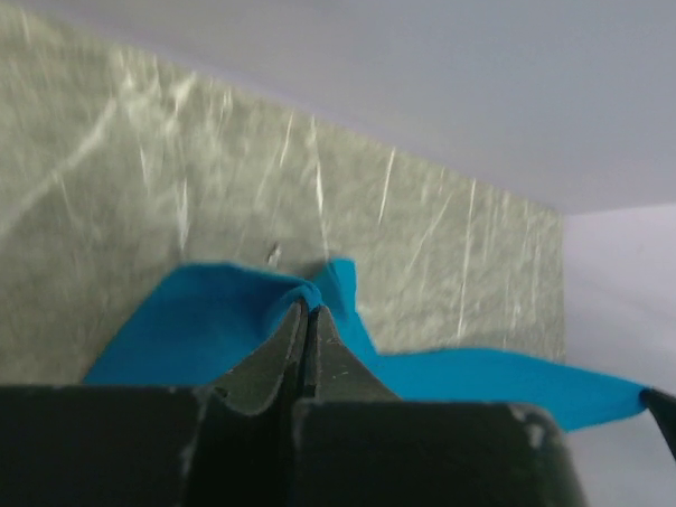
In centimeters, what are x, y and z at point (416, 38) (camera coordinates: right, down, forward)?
(3.7, -10.2, 21.0)

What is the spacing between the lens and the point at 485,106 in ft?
0.95

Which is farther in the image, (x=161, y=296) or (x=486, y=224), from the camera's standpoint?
(x=486, y=224)

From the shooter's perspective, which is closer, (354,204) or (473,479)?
(473,479)

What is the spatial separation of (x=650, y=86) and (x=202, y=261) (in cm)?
27.9

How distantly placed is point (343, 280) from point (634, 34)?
0.20m

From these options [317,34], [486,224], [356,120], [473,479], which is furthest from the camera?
[486,224]

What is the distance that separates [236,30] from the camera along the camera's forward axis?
20.0cm

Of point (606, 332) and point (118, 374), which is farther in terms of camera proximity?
point (606, 332)

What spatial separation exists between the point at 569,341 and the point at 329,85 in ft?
2.15

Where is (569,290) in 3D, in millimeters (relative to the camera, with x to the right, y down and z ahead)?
(383, 62, 728)

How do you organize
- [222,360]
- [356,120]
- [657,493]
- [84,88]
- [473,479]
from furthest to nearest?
1. [657,493]
2. [356,120]
3. [222,360]
4. [84,88]
5. [473,479]

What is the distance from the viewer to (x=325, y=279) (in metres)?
0.28

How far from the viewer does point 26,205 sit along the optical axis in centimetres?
16.3

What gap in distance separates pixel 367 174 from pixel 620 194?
0.43m

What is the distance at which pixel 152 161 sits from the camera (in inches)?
7.98

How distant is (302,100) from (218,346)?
0.15 meters

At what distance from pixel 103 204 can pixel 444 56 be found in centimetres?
18.0

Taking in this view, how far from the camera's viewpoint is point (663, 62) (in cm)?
23.6

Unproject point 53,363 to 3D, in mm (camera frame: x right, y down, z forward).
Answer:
(-112, 43, 167)

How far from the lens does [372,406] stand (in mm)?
33

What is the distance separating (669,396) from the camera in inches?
18.47

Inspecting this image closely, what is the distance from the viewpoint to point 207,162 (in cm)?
22.4
